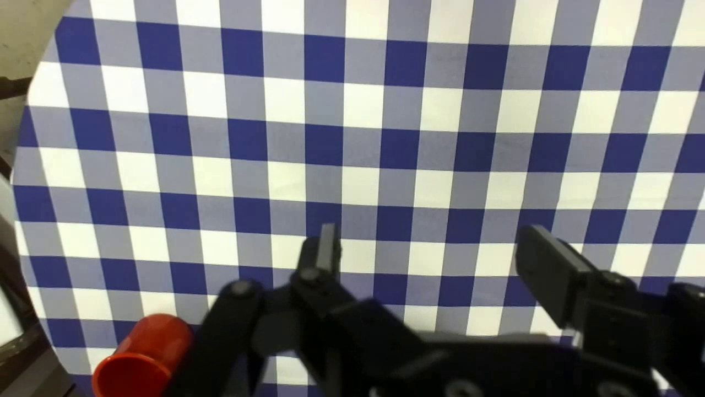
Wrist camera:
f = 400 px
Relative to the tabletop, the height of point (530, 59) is 0 millimeters.
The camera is 430 millimeters above the tabletop.
